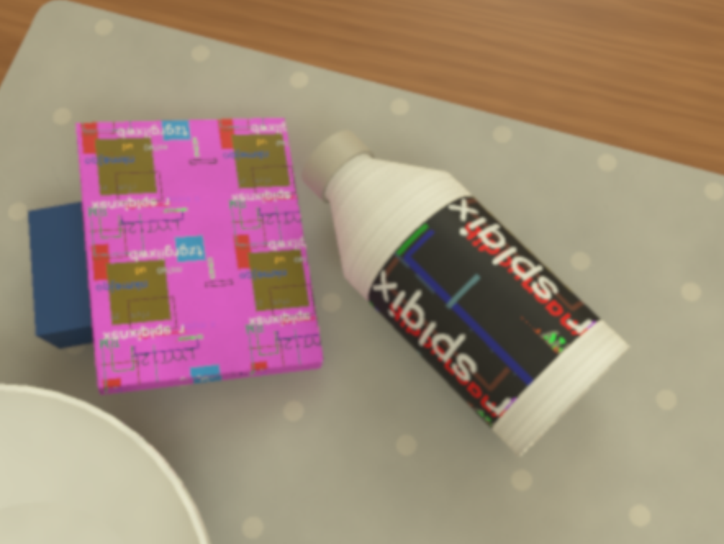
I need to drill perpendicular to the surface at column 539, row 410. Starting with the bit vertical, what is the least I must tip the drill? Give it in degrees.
35
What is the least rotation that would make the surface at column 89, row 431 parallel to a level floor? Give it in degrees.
57
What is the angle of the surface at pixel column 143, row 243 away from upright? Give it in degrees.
73
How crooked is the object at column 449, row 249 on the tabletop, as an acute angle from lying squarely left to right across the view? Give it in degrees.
48
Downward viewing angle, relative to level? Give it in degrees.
71
